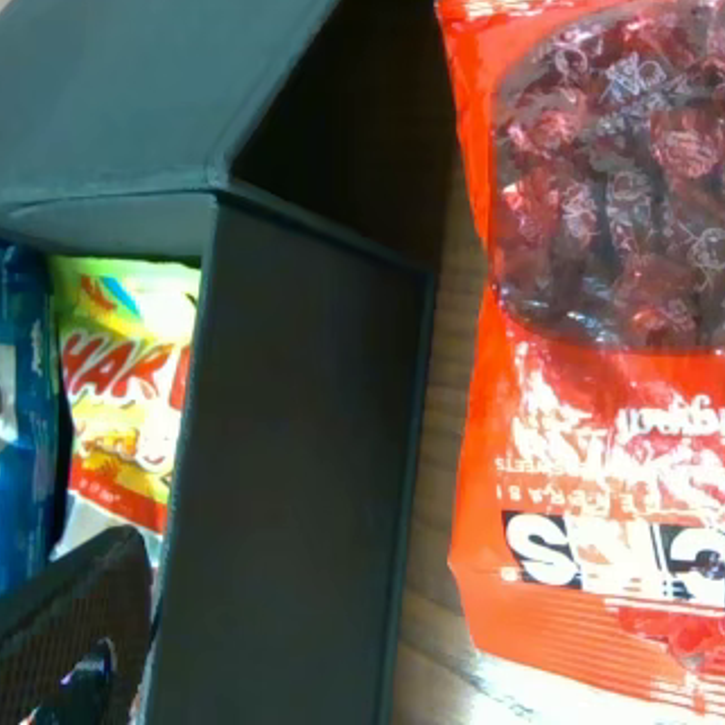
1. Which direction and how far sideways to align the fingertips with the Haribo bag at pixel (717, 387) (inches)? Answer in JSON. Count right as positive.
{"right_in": 2.1}
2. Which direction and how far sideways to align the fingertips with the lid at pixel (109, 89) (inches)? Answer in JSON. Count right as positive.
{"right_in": -3.4}
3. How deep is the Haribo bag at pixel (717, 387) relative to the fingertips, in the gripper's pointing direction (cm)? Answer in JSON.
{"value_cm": 4.8}
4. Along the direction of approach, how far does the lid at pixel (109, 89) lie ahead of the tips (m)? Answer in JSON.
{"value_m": 0.129}
